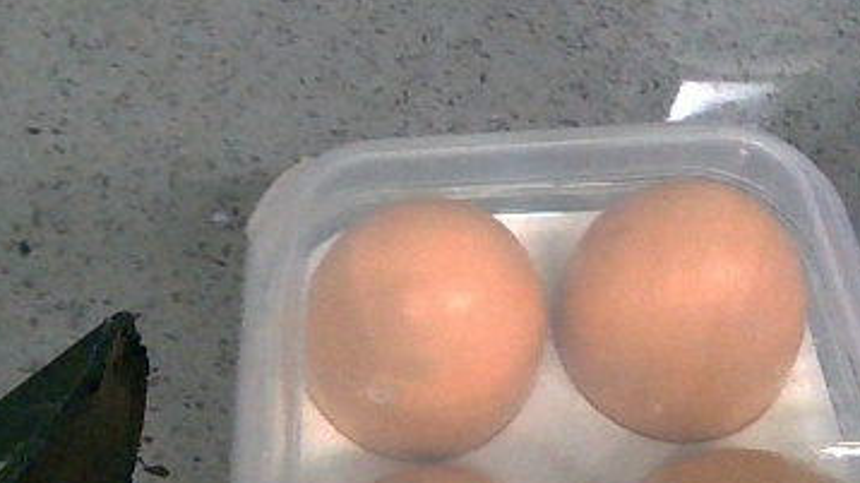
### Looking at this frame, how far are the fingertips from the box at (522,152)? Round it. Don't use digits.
two inches

